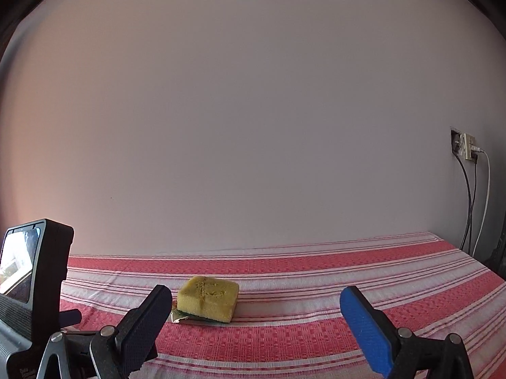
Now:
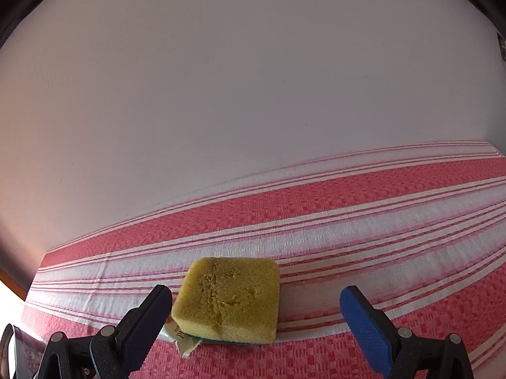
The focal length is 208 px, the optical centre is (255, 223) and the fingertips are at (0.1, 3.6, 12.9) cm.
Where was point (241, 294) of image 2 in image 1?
[217, 291]
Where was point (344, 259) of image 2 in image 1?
[278, 295]
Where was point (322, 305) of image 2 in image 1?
[260, 313]
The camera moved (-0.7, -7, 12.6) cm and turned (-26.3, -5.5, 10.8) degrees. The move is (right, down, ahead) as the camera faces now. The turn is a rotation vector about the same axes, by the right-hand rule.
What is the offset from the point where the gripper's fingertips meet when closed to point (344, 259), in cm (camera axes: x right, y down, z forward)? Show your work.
In image 1: (278, 295)
Lens distortion: small
Without the rotation = (278, 295) rotated by (26.3, 5.5, -10.8) degrees = (301, 190)
Shift in y = 190 - 259 = -69 px
Pixels from centre = 190 - 223 = -33 px
Depth = (focal length · move down - pixels from centre · move ahead) / shift = (208 · (-7) - (-33) · 12.6) / (-69) = (-1456 - (-415.8)) / (-69) = -1040.2 / (-69) = 15.1 cm
Right of the camera ≈ 6.9 cm
Down from the camera ≈ 2.9 cm
Offset = (right, down, depth) - fingertips = (6.9, 2.9, 15.1) - (0.1, 3.6, 12.9) = (6.8, -0.7, 2.2) cm
If I closed now, would that point be between the fingertips? no
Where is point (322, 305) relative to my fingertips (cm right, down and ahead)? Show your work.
In image 1: (260, 313)
Lens distortion: large, but it mostly cancels out here
Without the rotation = (260, 313) rotated by (26.3, 5.5, -10.8) degrees = (286, 209)
Shift in y = 209 - 305 = -96 px
Pixels from centre = 209 - 223 = -14 px
Depth = (focal length · move down - pixels from centre · move ahead) / shift = (208 · (-7) - (-14) · 12.6) / (-96) = (-1456 - (-176.4)) / (-96) = -1279.6 / (-96) = 13.3 cm
Right of the camera ≈ 4.7 cm
Down from the camera ≈ 5.8 cm
Offset = (right, down, depth) - fingertips = (4.7, 5.8, 13.3) - (0.1, 3.6, 12.9) = (4.6, 2.2, 0.4) cm
If I closed now, would that point be between the fingertips? no
